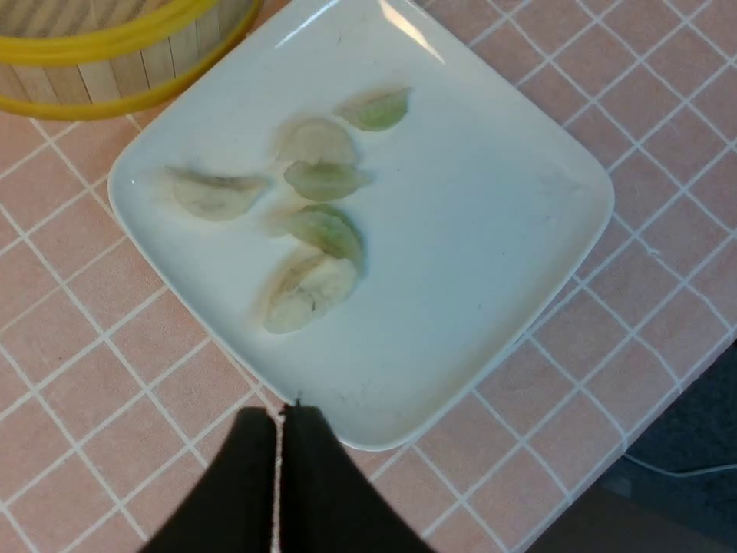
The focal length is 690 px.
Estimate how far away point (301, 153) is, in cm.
42.3
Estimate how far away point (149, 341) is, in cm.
39.2
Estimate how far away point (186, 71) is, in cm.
42.4
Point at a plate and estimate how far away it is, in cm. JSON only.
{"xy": [482, 210], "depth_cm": 41.9}
